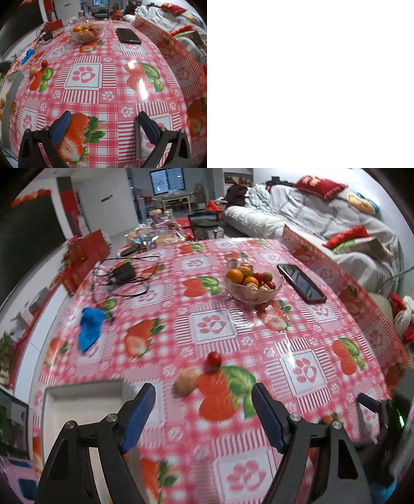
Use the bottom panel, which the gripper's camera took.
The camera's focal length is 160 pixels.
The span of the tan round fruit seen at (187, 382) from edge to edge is 2.9 centimetres.
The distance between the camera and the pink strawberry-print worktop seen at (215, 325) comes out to 27.2 centimetres.
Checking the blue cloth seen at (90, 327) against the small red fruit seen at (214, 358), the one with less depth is the small red fruit.
